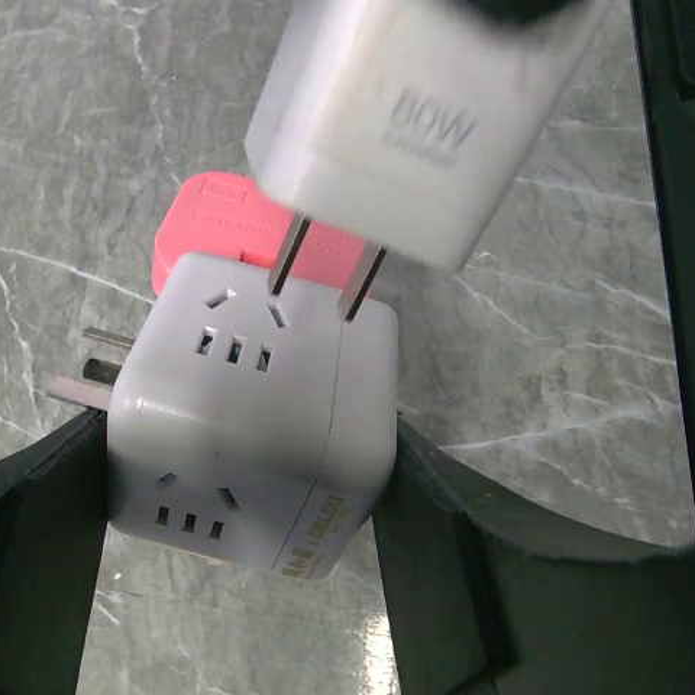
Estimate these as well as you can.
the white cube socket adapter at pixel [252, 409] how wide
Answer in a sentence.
The physical width of the white cube socket adapter at pixel [252, 409] comes out to 5.6 cm.

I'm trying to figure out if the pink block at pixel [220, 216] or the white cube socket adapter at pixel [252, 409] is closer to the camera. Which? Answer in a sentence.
Between the pink block at pixel [220, 216] and the white cube socket adapter at pixel [252, 409], the one that comes first in depth is the white cube socket adapter.

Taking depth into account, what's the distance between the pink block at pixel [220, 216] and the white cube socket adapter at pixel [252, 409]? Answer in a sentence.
A string stretched from the pink block at pixel [220, 216] to the white cube socket adapter at pixel [252, 409] would measure 8.5 cm.

